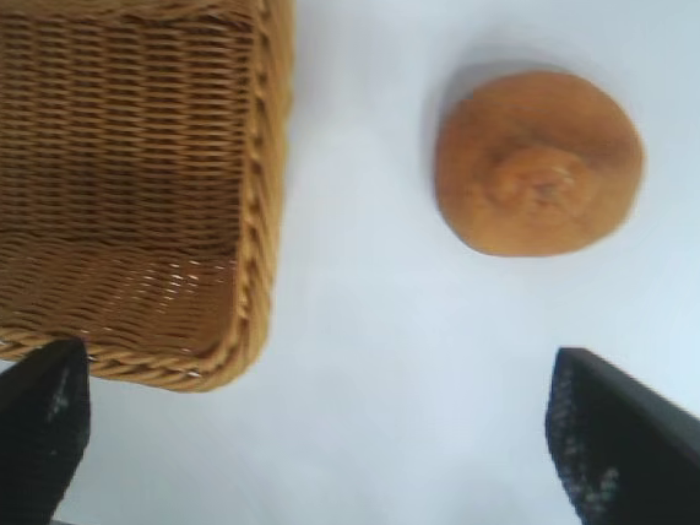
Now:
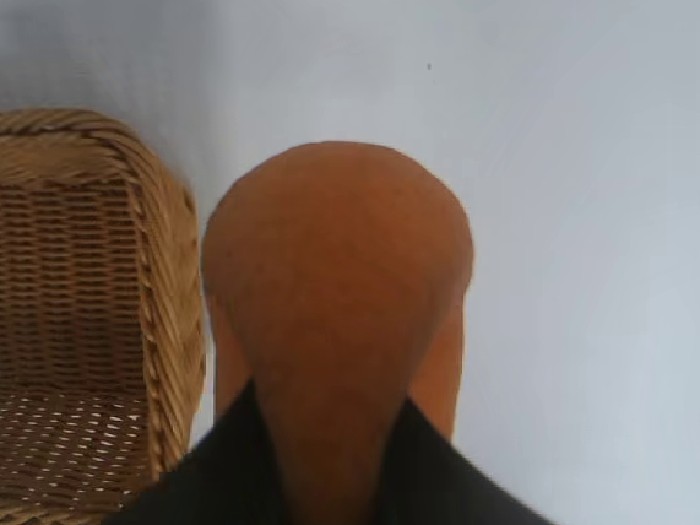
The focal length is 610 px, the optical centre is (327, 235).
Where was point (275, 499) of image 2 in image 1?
on the gripper
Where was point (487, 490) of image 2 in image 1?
on the gripper
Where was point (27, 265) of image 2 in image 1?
[91, 109]
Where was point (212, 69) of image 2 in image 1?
out of view
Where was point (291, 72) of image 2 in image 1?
out of view
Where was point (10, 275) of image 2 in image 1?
[72, 118]
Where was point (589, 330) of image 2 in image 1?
out of view
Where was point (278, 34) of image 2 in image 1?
out of view
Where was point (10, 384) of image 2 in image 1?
[60, 237]
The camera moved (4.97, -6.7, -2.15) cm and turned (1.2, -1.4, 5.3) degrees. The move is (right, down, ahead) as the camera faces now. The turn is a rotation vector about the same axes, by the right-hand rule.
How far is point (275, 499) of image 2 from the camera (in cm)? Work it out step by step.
In image 1: it moves with the camera, so can't triangulate
Depth by eye: about 6.9 cm
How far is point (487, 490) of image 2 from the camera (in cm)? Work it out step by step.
In image 1: it moves with the camera, so can't triangulate
Depth by eye: about 7.1 cm
